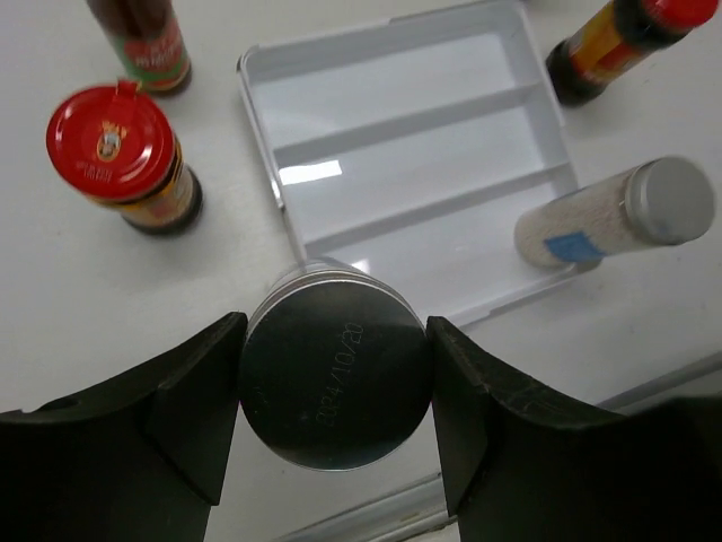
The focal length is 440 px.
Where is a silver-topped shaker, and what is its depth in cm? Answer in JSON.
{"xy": [336, 395], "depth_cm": 12.4}
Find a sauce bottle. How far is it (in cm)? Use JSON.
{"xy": [147, 41], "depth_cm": 30.5}
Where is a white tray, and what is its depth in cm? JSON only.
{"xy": [262, 124], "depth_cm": 35.0}
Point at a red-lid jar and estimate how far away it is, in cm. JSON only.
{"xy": [119, 153], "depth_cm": 24.3}
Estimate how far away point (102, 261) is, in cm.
36.0
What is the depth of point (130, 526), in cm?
7.7
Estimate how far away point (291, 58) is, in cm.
37.8
